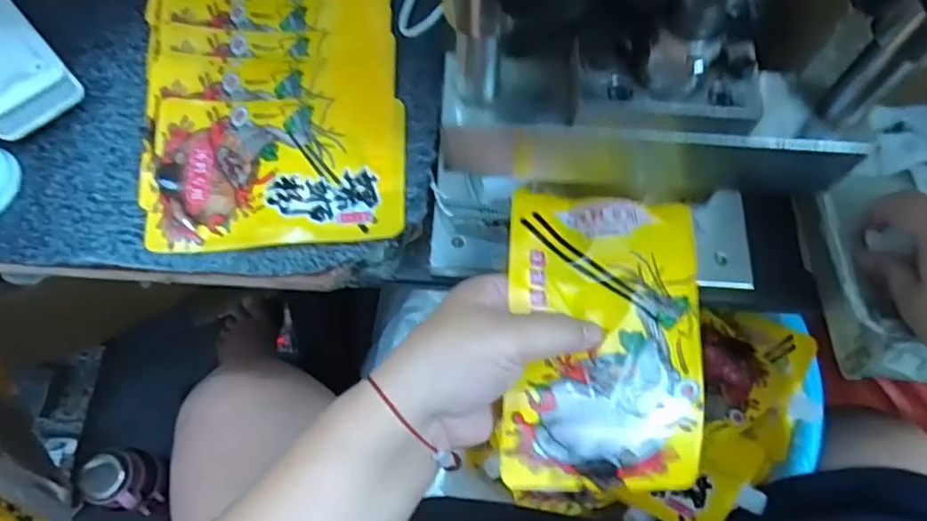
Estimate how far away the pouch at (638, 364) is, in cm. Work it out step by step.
Endpoints: (599, 198), (599, 490)
Physical size ≈ 17.0 cm
Apparent size = 490 − 198 = 292 px
Focal length ≈ 620 px
Distance = focal length × physical size ÷ apparent size = 620 × 17.0 ÷ 292 = 36.1 cm
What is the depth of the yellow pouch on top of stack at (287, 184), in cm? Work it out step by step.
Endpoints: (140, 174), (404, 174)
Physical size ≈ 18.8 cm
Apparent size = 404 − 140 = 264 px
Distance = focal length × physical size ÷ apparent size = 620 × 18.8 ÷ 264 = 44.2 cm
